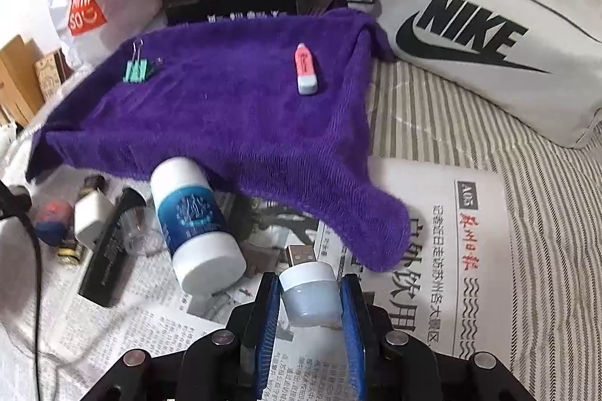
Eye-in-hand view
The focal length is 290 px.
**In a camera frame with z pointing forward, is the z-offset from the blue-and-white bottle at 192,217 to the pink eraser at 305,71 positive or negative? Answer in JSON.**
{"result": "positive"}

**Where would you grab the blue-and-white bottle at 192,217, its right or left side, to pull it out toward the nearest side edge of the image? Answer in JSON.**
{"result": "left"}

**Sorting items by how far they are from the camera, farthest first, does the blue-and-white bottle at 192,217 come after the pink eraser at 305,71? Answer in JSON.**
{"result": "yes"}

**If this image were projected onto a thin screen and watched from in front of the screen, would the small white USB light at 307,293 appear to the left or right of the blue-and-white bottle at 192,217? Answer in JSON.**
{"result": "right"}

